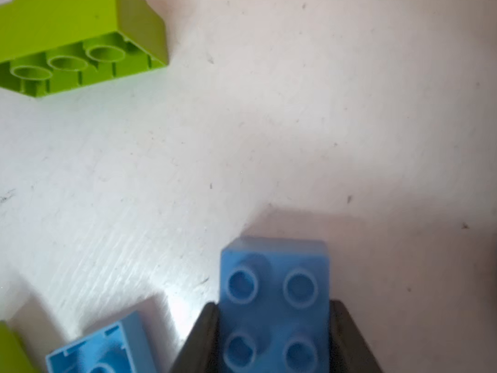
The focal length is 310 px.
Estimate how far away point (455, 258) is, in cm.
9.7
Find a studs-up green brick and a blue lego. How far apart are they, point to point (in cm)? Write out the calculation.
Studs-up green brick: at (74, 36), depth ≈ 9.7 cm
Blue lego: at (273, 272), depth ≈ 8.5 cm
Gap in the image plane ≈ 8.9 cm
Depth gap = 9.7 − 8.5 = 1.2 cm
Total distance = √(gap in the image plane² + depth gap²) = √(8.9² + 1.2²) = 9.0 cm
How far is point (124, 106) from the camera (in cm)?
12.6
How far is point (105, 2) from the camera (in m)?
0.095
